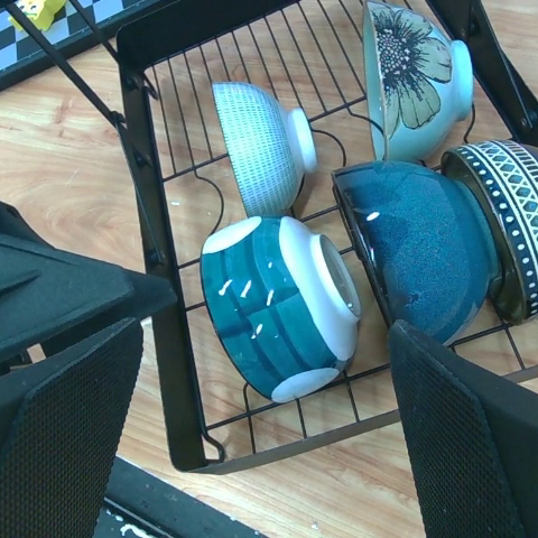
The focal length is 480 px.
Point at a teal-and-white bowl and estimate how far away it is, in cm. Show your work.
Pixel: (281, 299)
Edges: (245, 219), (321, 387)
Apparent size = √((321 - 245)² + (387 - 219)²) = 184 px
Actual size ≈ 10.4 cm
Depth = focal length · actual size / apparent size = 480 · 10.4 / 184 = 27.1 cm
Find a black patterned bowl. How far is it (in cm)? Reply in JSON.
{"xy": [532, 187], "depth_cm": 23.8}
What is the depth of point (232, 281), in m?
0.26
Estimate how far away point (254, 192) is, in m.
0.32
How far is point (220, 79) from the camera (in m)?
0.49
